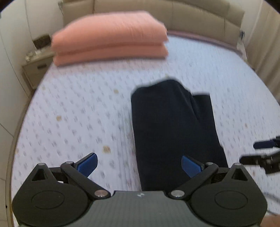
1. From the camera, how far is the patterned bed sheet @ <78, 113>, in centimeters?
38.2 cm from the camera.
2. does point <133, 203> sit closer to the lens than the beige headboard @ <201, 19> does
yes
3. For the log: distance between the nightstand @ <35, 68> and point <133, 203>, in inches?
Straight line: 53.8 in.
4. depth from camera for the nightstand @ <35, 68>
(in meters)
Estimated at 0.851 m.
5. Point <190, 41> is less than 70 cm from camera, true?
no
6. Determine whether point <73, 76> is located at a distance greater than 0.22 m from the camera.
yes
